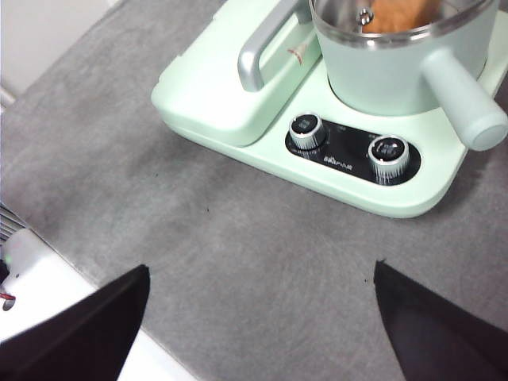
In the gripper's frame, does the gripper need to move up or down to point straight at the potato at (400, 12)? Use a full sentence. For pointing at the potato at (400, 12), the required vertical shift in the tool frame is up.
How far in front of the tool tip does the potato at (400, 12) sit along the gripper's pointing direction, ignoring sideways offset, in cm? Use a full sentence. Counting only the direction the gripper points, the potato at (400, 12) is ahead of the jaw tips by 23.3 cm.
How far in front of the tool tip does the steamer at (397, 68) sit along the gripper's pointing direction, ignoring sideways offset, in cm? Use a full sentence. Counting only the direction the gripper points, the steamer at (397, 68) is ahead of the jaw tips by 21.0 cm.
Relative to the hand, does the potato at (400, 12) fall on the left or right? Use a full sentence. The lateral correction needed for the potato at (400, 12) is to the right.
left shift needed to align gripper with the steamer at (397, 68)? No
